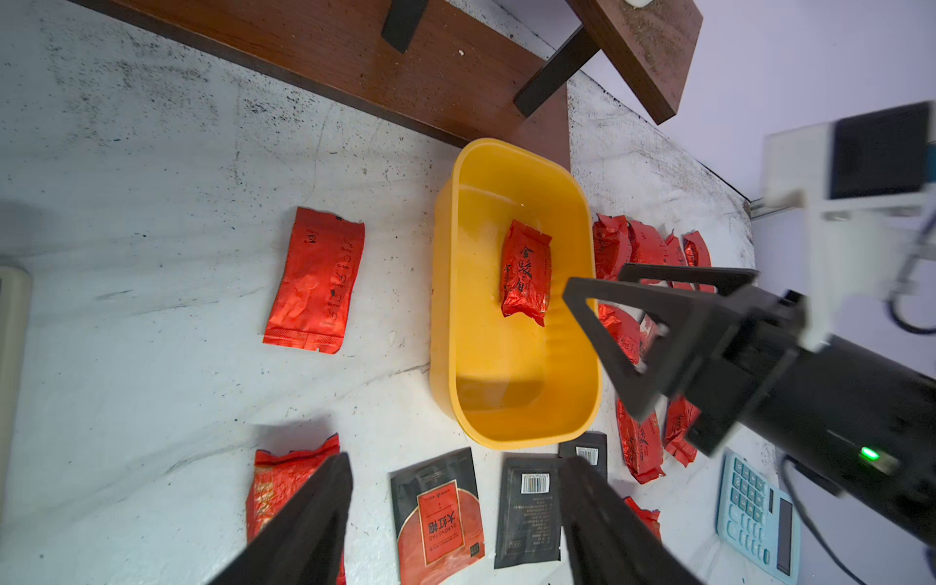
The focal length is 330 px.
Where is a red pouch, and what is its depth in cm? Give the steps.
Location: (307, 323)
Opposite edges: (301, 348), (335, 215)
Size in pixels = √((335 - 301)² + (348 - 215)²) = 137 px
Real size ≈ 10.3 cm
Depth = focal length × real size / size in pixels = 330 × 10.3 / 137 = 24.8 cm
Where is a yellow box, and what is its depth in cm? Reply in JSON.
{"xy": [515, 374], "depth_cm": 33.9}
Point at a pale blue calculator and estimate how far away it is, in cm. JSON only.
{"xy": [758, 518], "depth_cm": 49.7}
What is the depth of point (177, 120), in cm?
23.5
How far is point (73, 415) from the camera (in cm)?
18.8
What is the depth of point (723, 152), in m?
0.612
